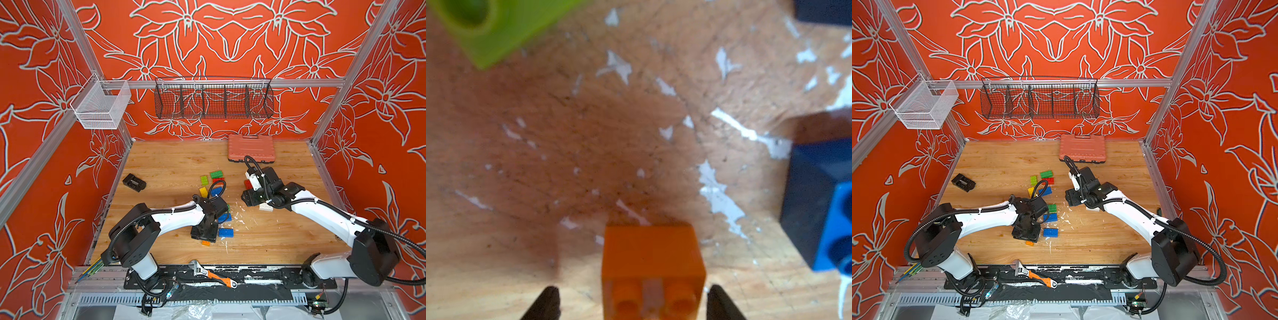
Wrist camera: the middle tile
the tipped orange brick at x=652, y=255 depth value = 8 cm
